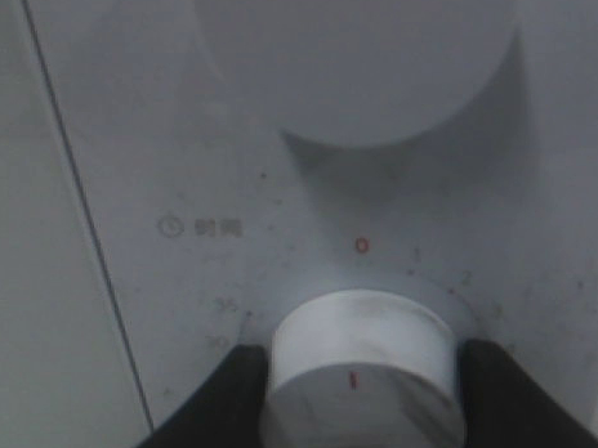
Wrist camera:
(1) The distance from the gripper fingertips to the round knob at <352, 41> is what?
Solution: The round knob at <352, 41> is 2.7 in away.
